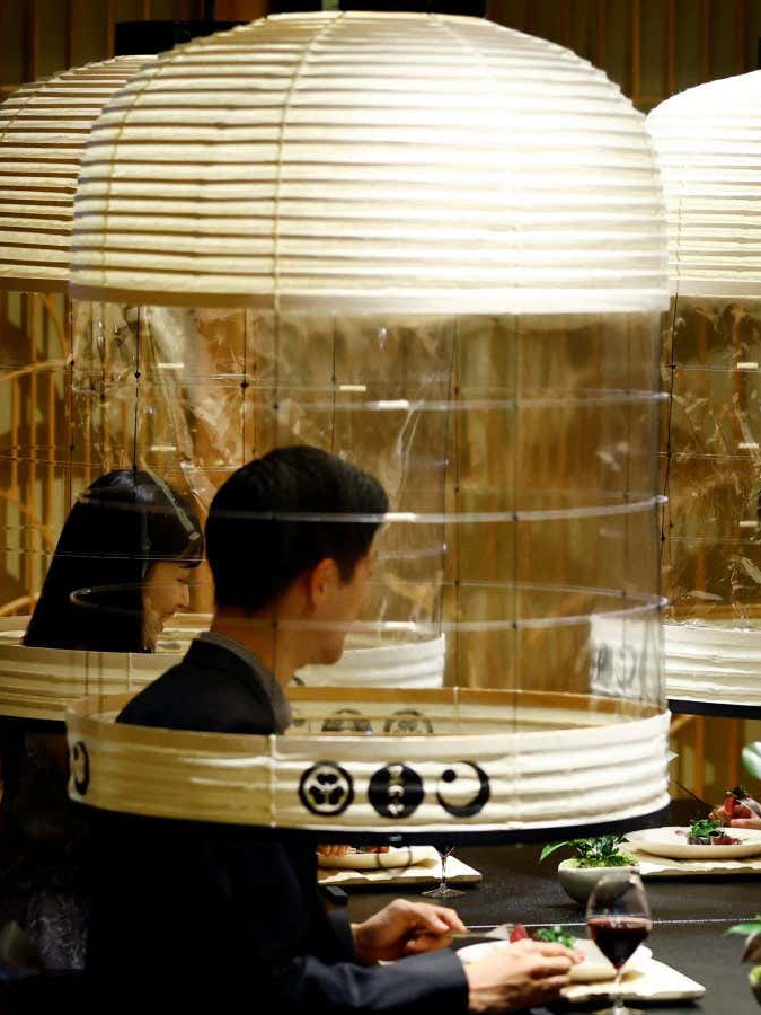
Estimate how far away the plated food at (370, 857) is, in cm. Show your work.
Edges: (318, 858), (436, 858)
True span ~ 22.0 cm
Span in pixels = 436 - 318 = 118 px
Focal length ~ 3460 px
Depth = focal length * true span / span in pixels = 3460 * 22.0 / 118 = 645.1 cm
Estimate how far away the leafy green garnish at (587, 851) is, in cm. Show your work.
Edges: (538, 858), (633, 853)
True span ~ 16.8 cm
Span in pixels = sqrt((633 - 538)**2 + (858 - 853)**2) = 95 px
Depth = focal length * true span / span in pixels = 3460 * 16.8 / 95 = 611.9 cm
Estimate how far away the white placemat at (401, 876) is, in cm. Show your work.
Edges: (319, 877), (478, 870)
True span ~ 29.1 cm
Span in pixels = sqrt((478 - 319)**2 + (877 - 870)**2) = 159 px
Depth = focal length * true span / span in pixels = 3460 * 29.1 / 159 = 633.2 cm
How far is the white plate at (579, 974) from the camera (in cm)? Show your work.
Edges: (462, 960), (652, 960)
True span ~ 28.7 cm
Span in pixels = 652 - 462 = 190 px
Depth = focal length * true span / span in pixels = 3460 * 28.7 / 190 = 522.6 cm
